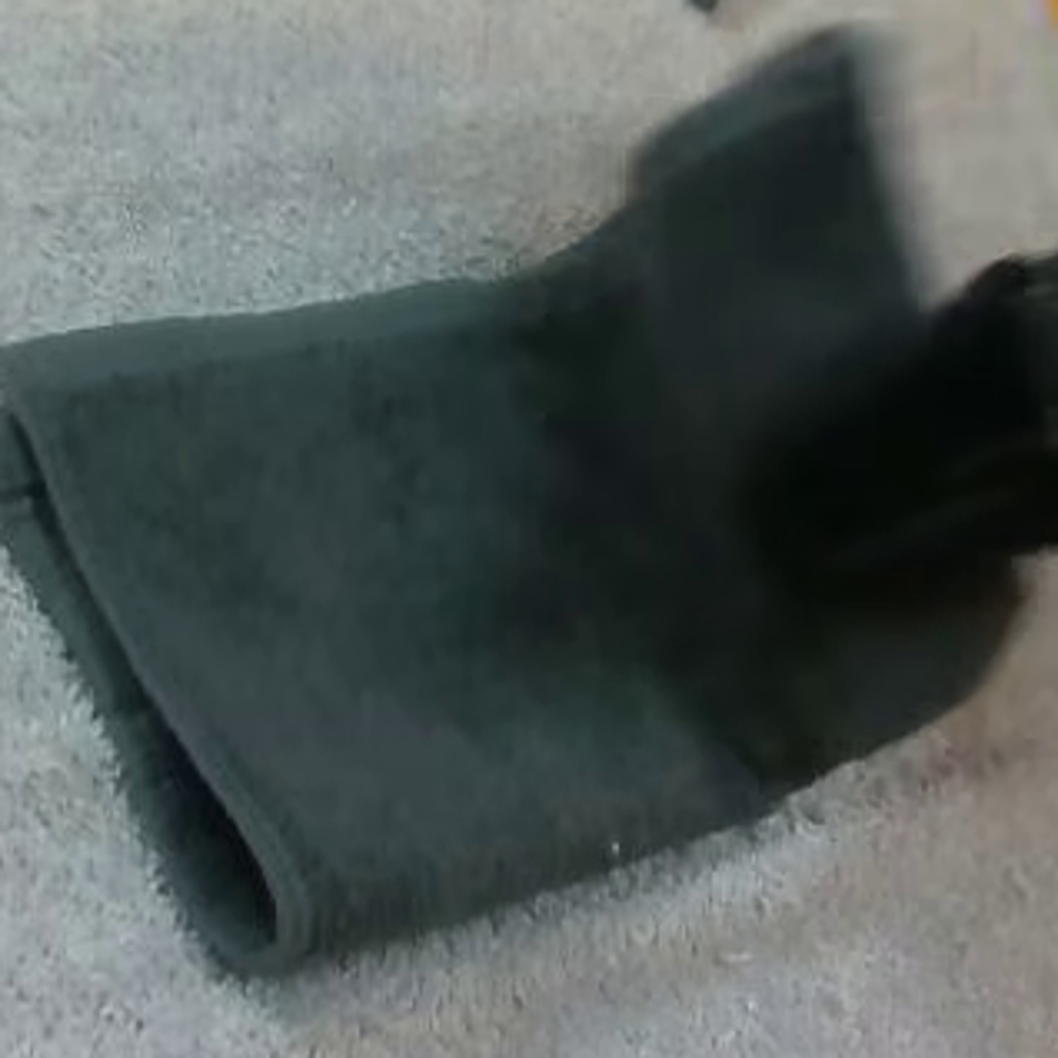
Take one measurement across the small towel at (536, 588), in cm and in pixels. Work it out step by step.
Real span: about 13.7 cm
Endpoints: (422, 286), (637, 856)
Apparent span = sqrt((637 - 422)^2 + (856 - 286)^2) = 609 px
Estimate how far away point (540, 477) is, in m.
0.442
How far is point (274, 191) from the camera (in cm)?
44.6
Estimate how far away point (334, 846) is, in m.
0.381
